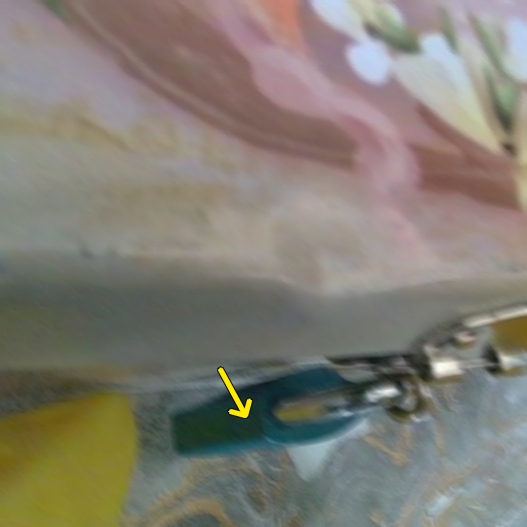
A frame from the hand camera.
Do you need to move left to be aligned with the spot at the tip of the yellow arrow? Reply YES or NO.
YES.
